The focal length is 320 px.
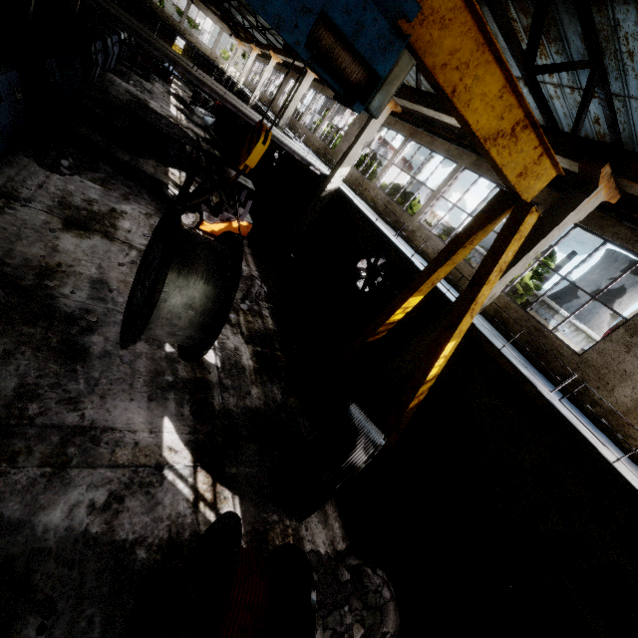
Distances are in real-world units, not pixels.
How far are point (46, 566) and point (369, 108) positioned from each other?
6.22 metres

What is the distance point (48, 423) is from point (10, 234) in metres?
4.50

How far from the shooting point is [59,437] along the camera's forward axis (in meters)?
4.45

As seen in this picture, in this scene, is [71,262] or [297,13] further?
[71,262]

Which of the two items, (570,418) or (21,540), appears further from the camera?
(570,418)

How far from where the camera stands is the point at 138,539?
4141 millimetres

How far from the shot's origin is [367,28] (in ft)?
10.3

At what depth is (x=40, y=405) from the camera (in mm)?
4590

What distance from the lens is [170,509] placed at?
4.62 metres

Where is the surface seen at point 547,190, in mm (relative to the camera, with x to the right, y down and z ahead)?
(7043, -3943, 9820)

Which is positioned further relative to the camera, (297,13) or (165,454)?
(165,454)

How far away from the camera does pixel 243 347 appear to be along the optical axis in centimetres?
841

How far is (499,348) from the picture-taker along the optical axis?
7383 millimetres

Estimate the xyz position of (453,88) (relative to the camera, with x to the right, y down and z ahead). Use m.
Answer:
(1.70, -2.93, 4.05)

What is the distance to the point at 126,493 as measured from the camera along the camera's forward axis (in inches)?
174

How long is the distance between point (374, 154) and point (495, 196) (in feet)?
141

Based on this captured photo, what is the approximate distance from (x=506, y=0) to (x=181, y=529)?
11983 millimetres

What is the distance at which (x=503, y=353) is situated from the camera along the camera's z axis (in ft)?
23.6

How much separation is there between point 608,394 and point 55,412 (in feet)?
36.2

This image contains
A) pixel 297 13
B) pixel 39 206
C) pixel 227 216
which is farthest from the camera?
pixel 227 216

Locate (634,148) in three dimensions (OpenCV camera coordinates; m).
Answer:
(7.94, -4.30, 8.03)

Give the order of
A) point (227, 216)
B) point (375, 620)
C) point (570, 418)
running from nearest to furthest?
point (375, 620) → point (570, 418) → point (227, 216)

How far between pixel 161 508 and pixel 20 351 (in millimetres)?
3287
